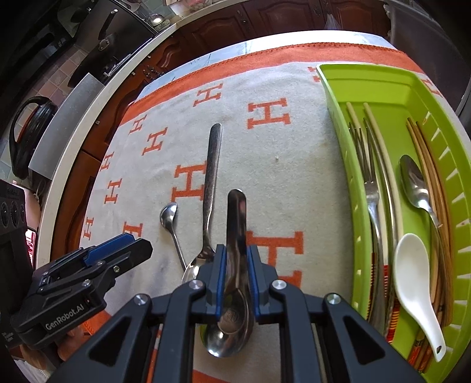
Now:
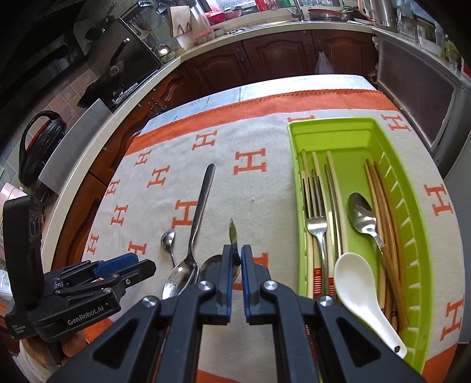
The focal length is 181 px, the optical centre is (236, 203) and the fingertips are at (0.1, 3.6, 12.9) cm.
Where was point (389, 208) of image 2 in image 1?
[438, 178]
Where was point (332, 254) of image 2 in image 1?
[386, 233]
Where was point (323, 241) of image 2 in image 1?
[376, 216]
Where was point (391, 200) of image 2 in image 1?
[439, 169]
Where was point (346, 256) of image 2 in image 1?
[406, 238]
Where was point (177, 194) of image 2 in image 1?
[177, 158]
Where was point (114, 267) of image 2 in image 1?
[106, 252]
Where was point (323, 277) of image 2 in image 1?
[378, 265]
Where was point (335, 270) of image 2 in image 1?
[395, 257]
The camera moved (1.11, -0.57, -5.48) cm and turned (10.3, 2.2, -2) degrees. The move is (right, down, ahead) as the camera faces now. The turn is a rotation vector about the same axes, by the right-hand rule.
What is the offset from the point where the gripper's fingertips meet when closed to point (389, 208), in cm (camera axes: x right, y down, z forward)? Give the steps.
Same point in image 1: (438, 178)
Lens distortion: too large to triangulate
Depth by eye ≈ 14.1 cm
Right of the camera ≈ 16.2 cm
Down from the camera ≈ 0.6 cm
Offset = (right, down, depth) − fingertips = (16.2, 0.6, 14.1) − (0.1, 3.6, 12.9) = (16.1, -3.0, 1.2) cm
Between the fingers? no
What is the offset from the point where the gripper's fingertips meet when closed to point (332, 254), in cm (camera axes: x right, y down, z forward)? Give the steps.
Same point in image 1: (386, 233)
Lens distortion: too large to triangulate
Depth by eye ≈ 14.6 cm
Right of the camera ≈ 9.0 cm
Down from the camera ≈ 4.7 cm
Offset = (right, down, depth) − fingertips = (9.0, 4.7, 14.6) − (0.1, 3.6, 12.9) = (8.9, 1.1, 1.7) cm
Between the fingers? no
